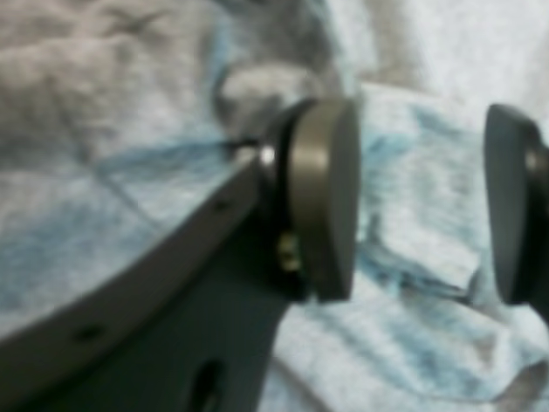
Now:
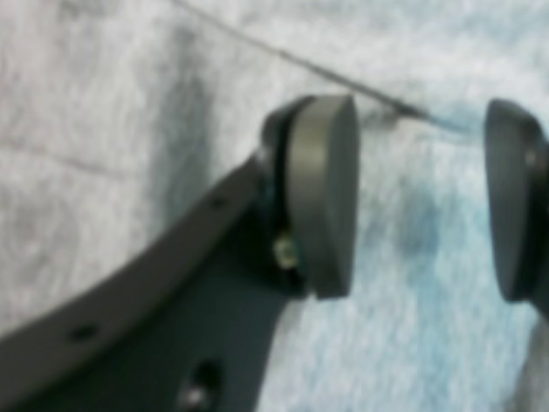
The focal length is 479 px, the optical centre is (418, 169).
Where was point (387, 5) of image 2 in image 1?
out of view
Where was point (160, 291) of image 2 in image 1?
on the gripper
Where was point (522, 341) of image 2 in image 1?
out of view
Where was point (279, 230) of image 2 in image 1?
on the gripper
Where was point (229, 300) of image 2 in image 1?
on the gripper
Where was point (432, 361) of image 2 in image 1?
out of view
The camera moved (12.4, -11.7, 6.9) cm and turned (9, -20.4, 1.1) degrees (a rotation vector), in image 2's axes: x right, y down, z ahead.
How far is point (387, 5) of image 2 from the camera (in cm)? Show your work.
Same point in image 1: out of view, so can't triangulate
Depth by eye: about 15.6 cm
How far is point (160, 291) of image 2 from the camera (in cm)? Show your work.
Same point in image 1: it moves with the camera, so can't triangulate
Depth by eye: about 6.2 cm
